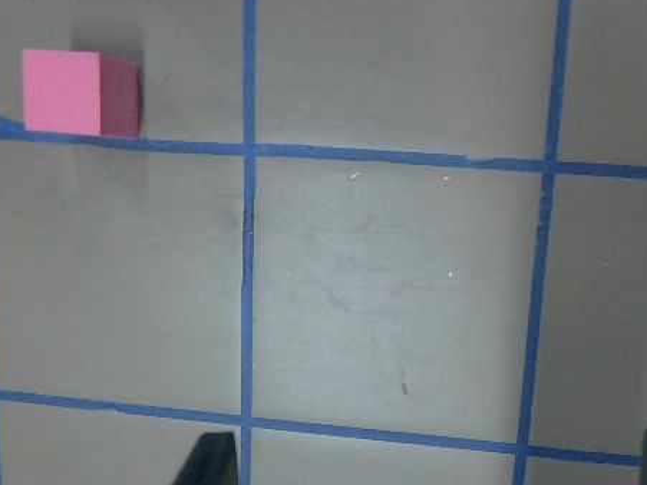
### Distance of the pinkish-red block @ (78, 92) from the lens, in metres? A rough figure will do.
About 0.47 metres from the camera.

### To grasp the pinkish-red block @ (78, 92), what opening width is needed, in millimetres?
58 millimetres

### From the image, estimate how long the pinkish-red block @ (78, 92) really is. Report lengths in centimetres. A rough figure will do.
8 centimetres end to end.

